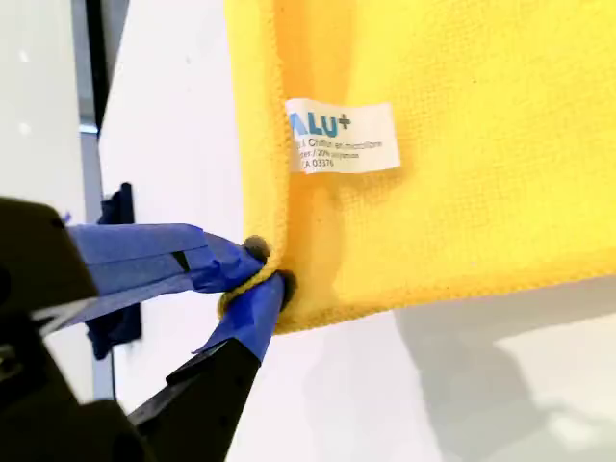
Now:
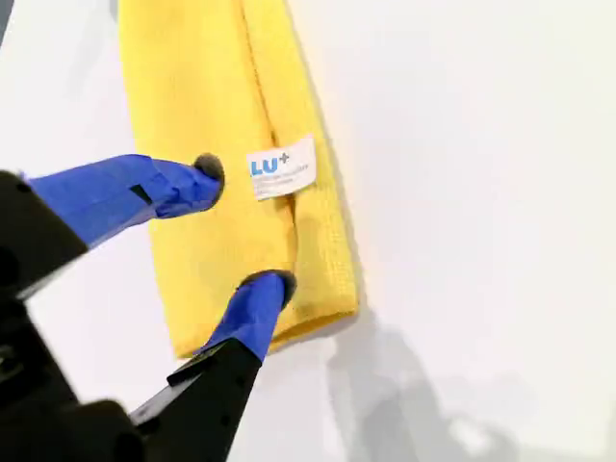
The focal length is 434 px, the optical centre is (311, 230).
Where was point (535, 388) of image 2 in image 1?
out of view
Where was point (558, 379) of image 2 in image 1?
out of view
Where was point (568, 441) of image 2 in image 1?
out of view
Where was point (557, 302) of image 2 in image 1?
out of view
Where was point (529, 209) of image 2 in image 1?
out of view
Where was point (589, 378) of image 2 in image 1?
out of view
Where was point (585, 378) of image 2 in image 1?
out of view
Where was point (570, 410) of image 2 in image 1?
out of view
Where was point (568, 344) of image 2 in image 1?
out of view
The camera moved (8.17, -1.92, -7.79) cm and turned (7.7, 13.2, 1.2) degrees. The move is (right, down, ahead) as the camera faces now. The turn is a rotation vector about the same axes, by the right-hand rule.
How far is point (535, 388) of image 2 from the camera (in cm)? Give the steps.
Match in image 1: out of view, so can't triangulate
Depth by eye ≈ 15.7 cm
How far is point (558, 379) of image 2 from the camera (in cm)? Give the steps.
Match in image 1: out of view, so can't triangulate
Depth by eye ≈ 15.2 cm
